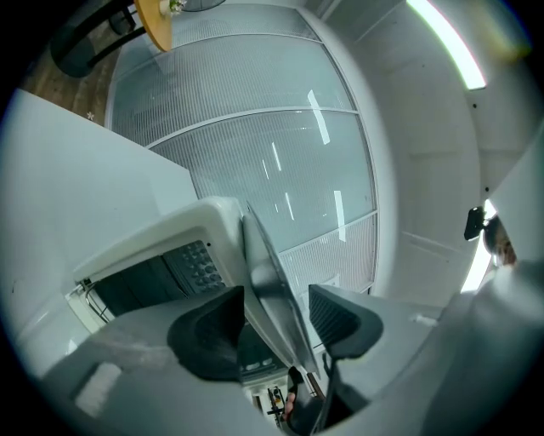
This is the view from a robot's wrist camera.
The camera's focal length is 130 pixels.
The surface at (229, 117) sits 28 inches from the camera.
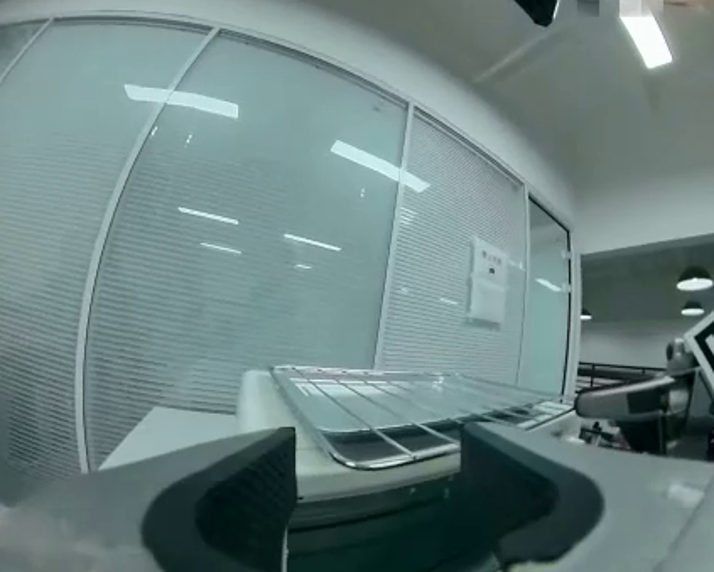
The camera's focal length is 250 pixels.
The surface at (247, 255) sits 34 inches from the camera.
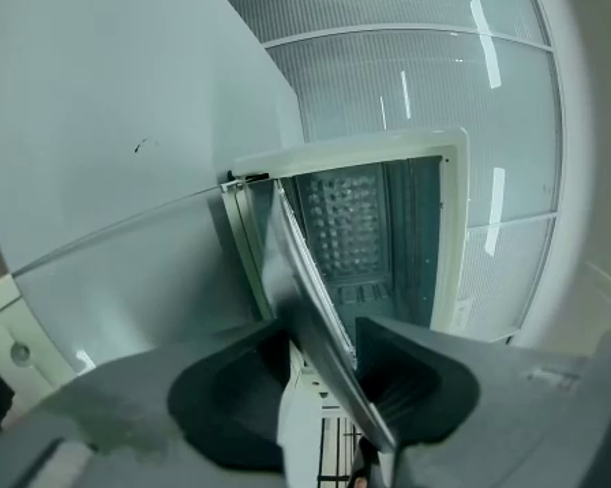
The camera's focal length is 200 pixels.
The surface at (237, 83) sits 10 inches from the camera.
